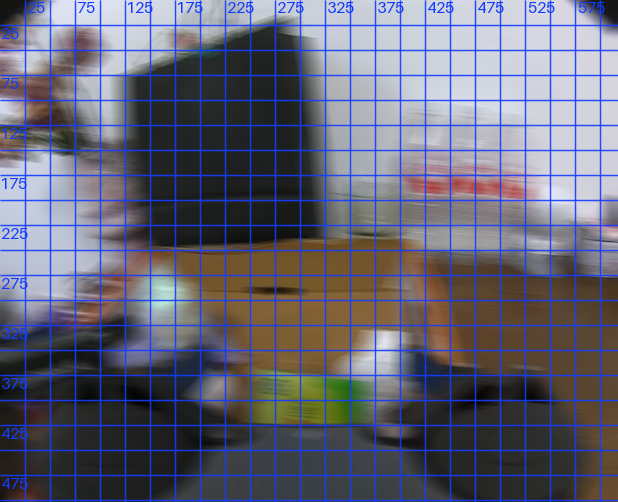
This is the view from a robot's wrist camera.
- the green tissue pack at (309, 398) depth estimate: 16.2 centimetres
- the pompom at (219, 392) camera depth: 19.4 centimetres
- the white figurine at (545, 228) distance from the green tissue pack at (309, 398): 39.8 centimetres
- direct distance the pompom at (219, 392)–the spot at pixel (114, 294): 18.7 centimetres
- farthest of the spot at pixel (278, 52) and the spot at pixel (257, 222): the spot at pixel (257, 222)
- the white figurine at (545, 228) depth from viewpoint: 30.8 centimetres
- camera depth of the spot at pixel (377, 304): 32.4 centimetres
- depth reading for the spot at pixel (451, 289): 34.0 centimetres
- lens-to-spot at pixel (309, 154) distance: 28.3 centimetres
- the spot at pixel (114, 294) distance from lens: 27.2 centimetres
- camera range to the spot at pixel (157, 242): 37.2 centimetres
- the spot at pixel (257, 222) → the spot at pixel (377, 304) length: 17.0 centimetres
